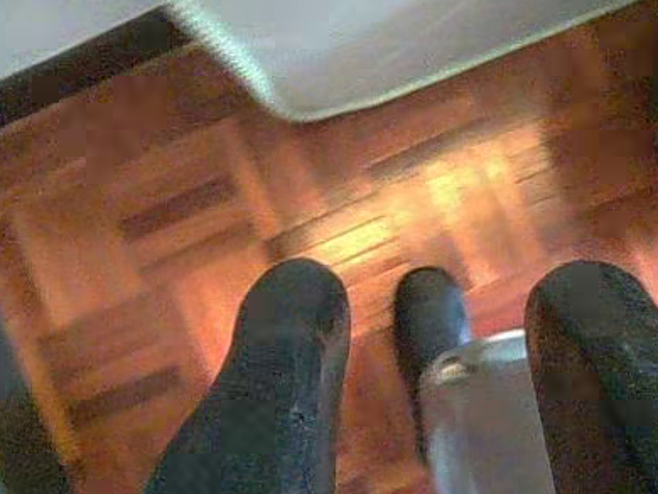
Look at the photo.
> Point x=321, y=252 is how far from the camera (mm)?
631
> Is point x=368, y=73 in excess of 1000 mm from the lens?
no
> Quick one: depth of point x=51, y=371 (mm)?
659
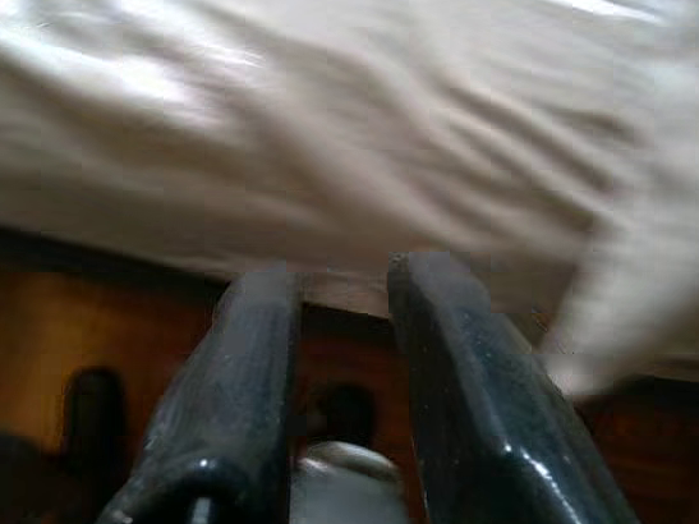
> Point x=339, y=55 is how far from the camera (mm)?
204
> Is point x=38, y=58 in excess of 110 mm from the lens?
yes
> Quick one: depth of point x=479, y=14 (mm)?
201
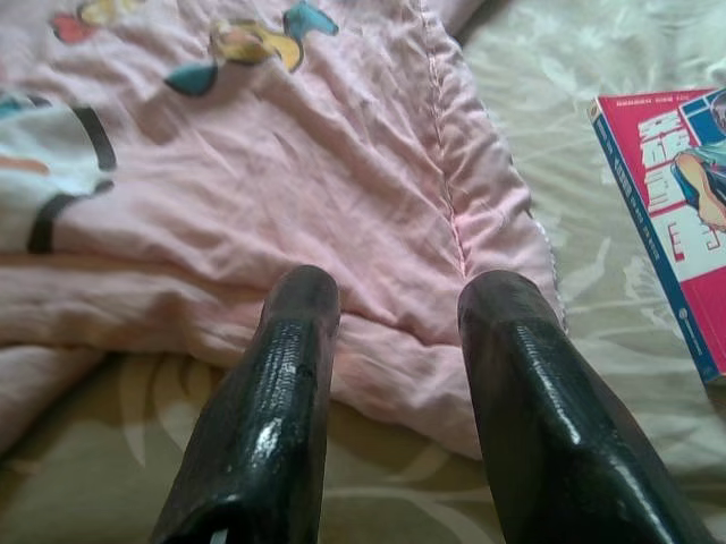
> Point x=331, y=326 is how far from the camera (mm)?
89
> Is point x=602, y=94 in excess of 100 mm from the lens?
yes
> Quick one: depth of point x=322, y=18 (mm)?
276
